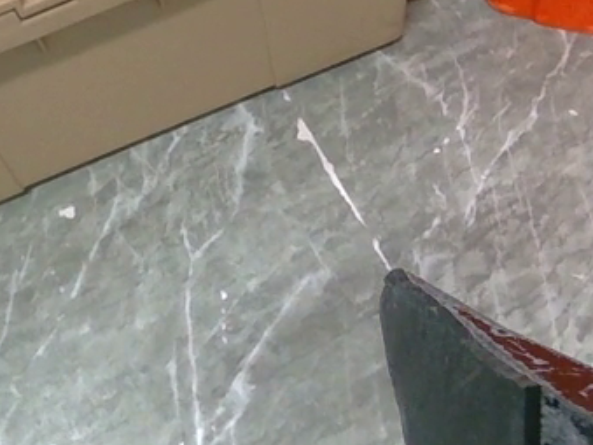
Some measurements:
(1) In this image, is the point at (497, 34) over 400 millimeters away from the camera?
Solution: Yep.
(2) I'd like the distance from the camera to the point at (422, 221). Roughly is fine. Answer in a sentence.
Solution: Its depth is about 496 millimeters.
(3) How far does the camera sit from the point at (48, 305)? Roughly is fine. Tell me briefly.
Solution: Depth: 487 millimeters.
(4) Of the point at (0, 60) and the point at (417, 67), which has the smaller depth? Answer in a sentence.
Solution: The point at (0, 60) is nearer.
